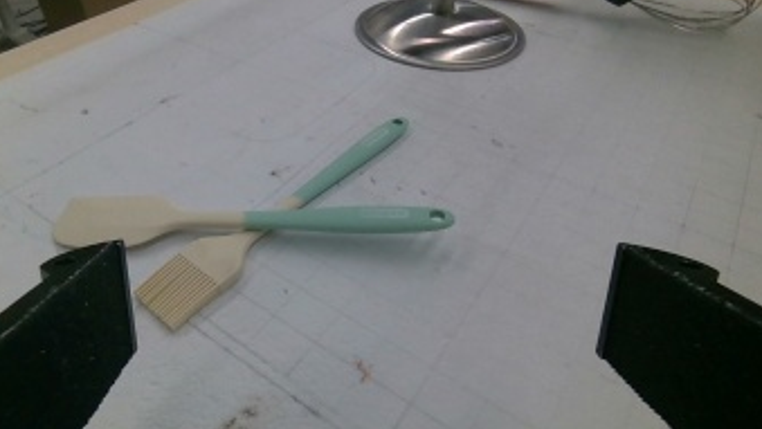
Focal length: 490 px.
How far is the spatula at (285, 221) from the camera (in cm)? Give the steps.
Physical span ≈ 21.2 cm
Edges: (57, 221), (452, 221)
Span in pixels = 452 − 57 = 395 px
Depth = focal length × physical span / span in pixels = 490 × 21.2 / 395 = 26.3 cm
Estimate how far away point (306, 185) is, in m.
0.28
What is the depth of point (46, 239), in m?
0.26
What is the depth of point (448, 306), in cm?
22.9
